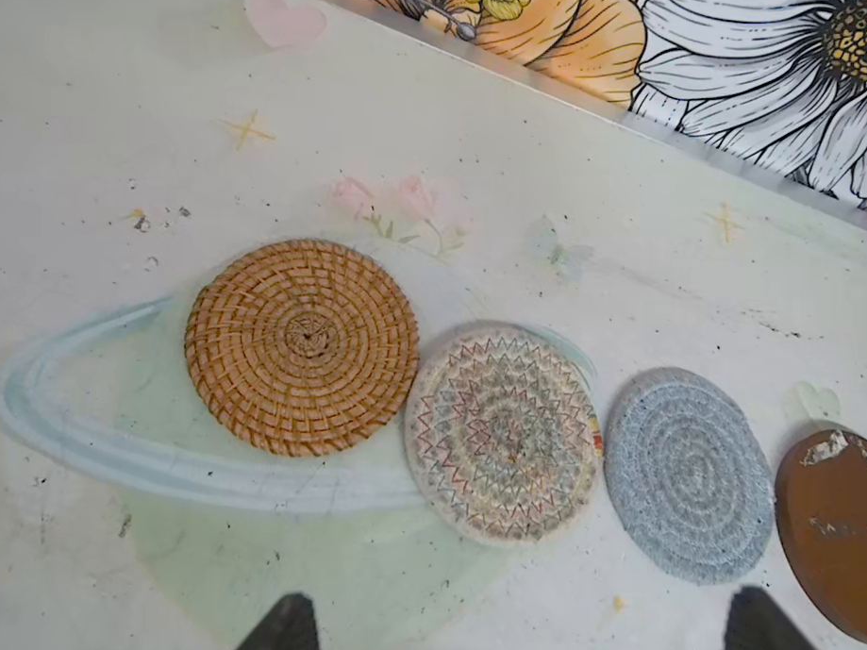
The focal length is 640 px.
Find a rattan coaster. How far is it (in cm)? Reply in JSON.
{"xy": [300, 334], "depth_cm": 31.2}
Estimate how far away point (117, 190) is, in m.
0.322
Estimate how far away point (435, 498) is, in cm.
29.2
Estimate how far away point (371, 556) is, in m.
0.278
